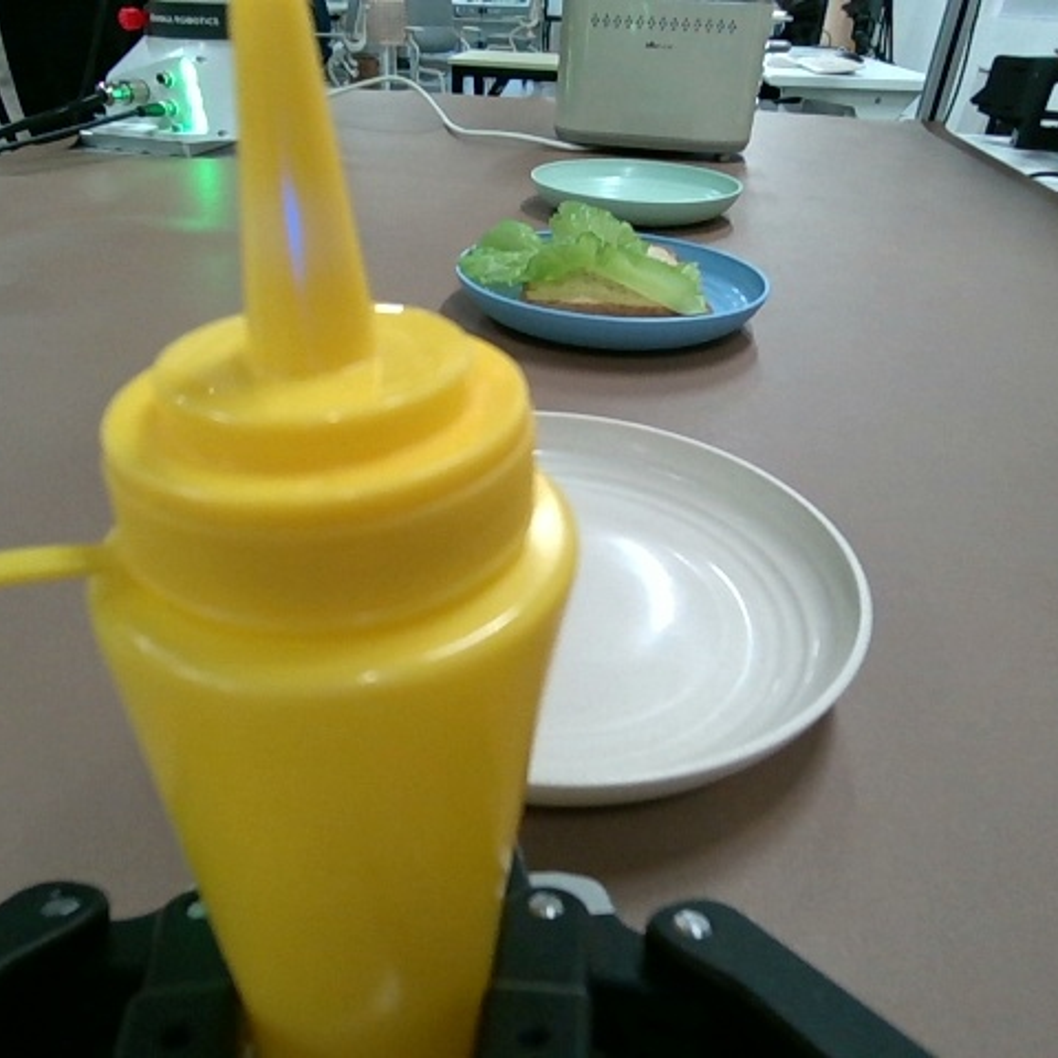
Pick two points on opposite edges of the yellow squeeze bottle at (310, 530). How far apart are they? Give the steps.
Actual size ~ 3.7 cm
Opposite edges: (118, 517), (573, 549)
Size in pixels = sqrt((573 - 118)**2 + (549 - 517)**2) = 456 px
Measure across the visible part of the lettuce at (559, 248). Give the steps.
Actual size ~ 14.5 cm
Opposite edges: (482, 238), (698, 268)
Size in pixels = sqrt((698 - 482)**2 + (268 - 238)**2) = 218 px
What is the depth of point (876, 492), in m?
0.367
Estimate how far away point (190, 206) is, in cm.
75.7
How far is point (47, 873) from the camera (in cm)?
19.9
